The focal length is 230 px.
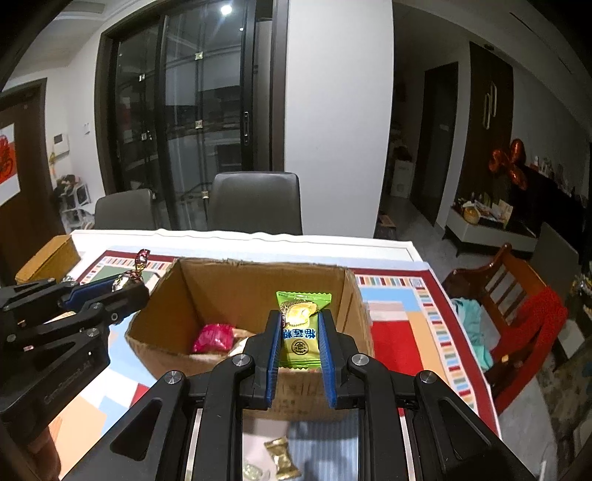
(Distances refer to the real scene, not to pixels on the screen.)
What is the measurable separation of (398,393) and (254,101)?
1463mm

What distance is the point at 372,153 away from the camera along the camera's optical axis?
3.831ft

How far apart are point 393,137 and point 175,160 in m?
3.235

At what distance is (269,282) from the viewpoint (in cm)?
29.0

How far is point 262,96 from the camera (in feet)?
3.608

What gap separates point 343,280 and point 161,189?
176.9 cm

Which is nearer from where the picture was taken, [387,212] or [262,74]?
[262,74]

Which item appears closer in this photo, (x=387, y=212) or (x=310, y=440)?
(x=310, y=440)

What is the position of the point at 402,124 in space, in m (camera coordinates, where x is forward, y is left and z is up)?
(3.041, -1.687, 2.144)

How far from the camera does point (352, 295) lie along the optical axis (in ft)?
0.819

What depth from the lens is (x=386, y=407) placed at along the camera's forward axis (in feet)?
0.175

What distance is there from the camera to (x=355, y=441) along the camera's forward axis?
0.210 metres

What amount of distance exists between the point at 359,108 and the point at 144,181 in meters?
1.682

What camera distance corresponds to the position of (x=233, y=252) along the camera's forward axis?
56.8 cm

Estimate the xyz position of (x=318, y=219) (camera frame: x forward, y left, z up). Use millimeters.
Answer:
(1422, -116, 221)

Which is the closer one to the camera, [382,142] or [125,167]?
[382,142]

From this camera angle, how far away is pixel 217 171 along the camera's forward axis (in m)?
1.408

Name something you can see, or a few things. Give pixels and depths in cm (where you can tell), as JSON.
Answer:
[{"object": "green candy packet", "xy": [300, 329], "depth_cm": 11.2}, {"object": "wooden chair", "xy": [518, 307]}, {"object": "pink candy", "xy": [215, 337], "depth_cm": 29.8}, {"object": "gold candy", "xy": [283, 457]}, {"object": "open cardboard box", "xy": [255, 281], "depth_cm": 29.1}]
